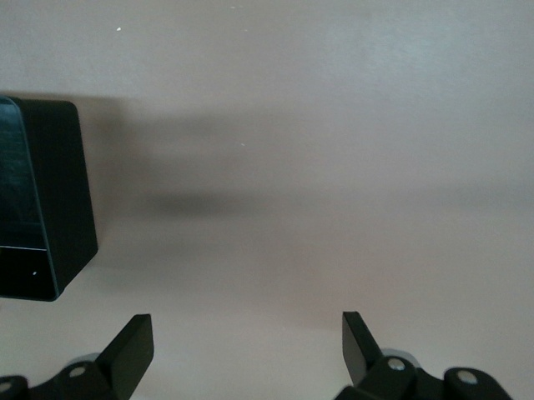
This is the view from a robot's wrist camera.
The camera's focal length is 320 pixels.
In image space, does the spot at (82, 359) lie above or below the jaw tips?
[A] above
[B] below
B

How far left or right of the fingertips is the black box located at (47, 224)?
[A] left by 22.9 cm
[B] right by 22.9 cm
A

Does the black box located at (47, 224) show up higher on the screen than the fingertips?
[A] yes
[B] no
A

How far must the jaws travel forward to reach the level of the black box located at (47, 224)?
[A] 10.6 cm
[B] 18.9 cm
B

